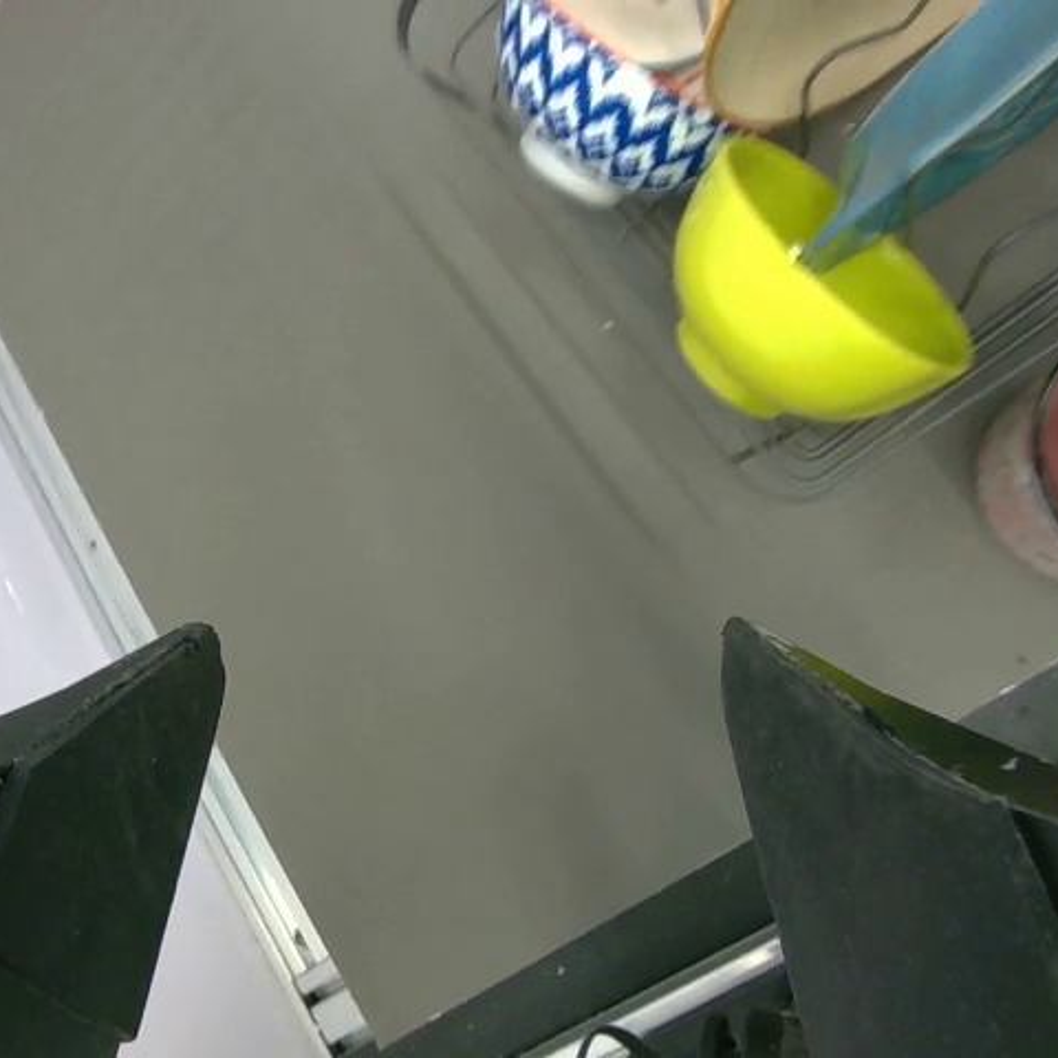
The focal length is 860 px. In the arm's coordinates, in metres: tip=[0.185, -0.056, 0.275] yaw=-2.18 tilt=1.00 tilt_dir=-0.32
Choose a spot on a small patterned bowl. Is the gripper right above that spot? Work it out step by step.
Small patterned bowl: pixel (613, 131)
Where the gripper would land: (710, 607)
Gap right in the picture ~ -0.009 m
Gap up in the picture ~ 0.165 m
Picture right, in the arm's axes = (cos(yaw), sin(yaw)) = (cos(-2.18), sin(-2.18)) = (-0.572, -0.820)
Picture up, in the arm's axes = (-sin(yaw), cos(yaw)) = (0.820, -0.572)
Move = gap right * picture right + gap up * picture up = -0.009 * (-0.572, -0.820) + 0.165 * (0.820, -0.572) = (0.140, -0.087) m
New position = tip + move = (0.185, -0.056) + (0.140, -0.087) = (0.325, -0.143) m
Length of the move = sqrt(0.140**2 + (-0.087)**2) = 0.165 m
Lined up (within 0.02 m)? 0.165 >= 0.02, so no
